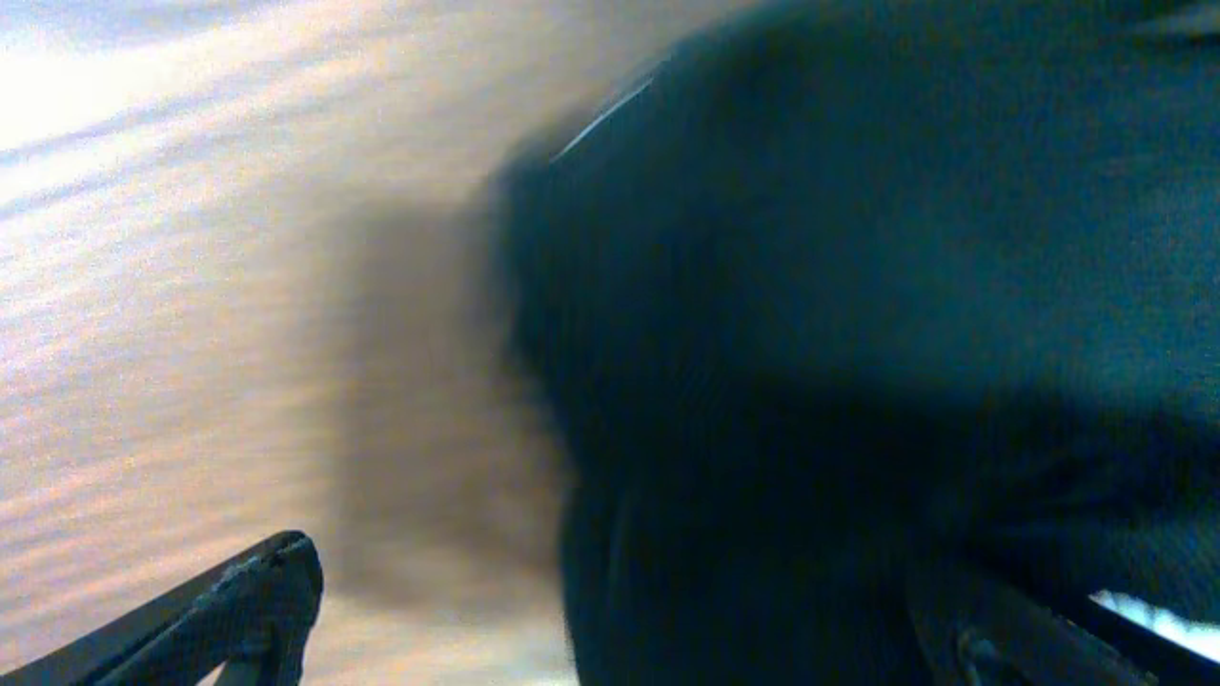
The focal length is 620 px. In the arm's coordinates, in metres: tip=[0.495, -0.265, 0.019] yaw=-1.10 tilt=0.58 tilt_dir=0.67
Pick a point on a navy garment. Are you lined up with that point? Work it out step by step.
Navy garment: at (858, 256)
Going straight down, the gripper lands at: (623, 536)
Gap right in the image ~ 0.044 m
Gap up in the image ~ 0.052 m
Image right, in the arm's axes = (cos(yaw), sin(yaw)) = (cos(-1.10), sin(-1.10)) = (0.454, -0.891)
Image up, in the arm's axes = (-sin(yaw), cos(yaw)) = (0.891, 0.454)
Move = gap right * image right + gap up * image up = 0.044 * (0.454, -0.891) + 0.052 * (0.891, 0.454) = (0.066, -0.016) m
New position = tip + move = (0.495, -0.265) + (0.066, -0.016) = (0.561, -0.281) m
Length of the move = sqrt(0.066**2 + (-0.016)**2) = 0.068 m
Lined up (within 0.02 m)? 0.068 >= 0.02, so no
